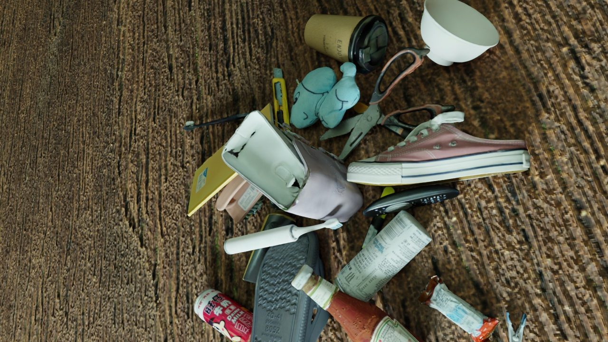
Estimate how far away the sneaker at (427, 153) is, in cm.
60.2
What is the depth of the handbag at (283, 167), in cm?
63.8
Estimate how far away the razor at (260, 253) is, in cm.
72.9
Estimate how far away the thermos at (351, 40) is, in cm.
72.4
